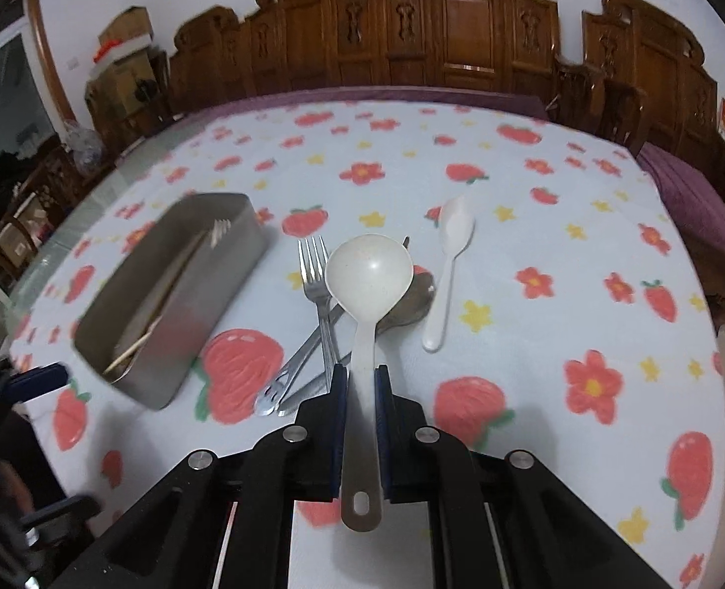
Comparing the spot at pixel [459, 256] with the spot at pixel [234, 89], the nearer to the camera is the spot at pixel [459, 256].
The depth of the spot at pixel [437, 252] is 0.261 metres.
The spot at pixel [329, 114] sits 0.533 metres from the camera.
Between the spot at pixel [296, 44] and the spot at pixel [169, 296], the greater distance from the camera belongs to the spot at pixel [296, 44].
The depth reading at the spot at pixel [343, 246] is 0.198 metres.
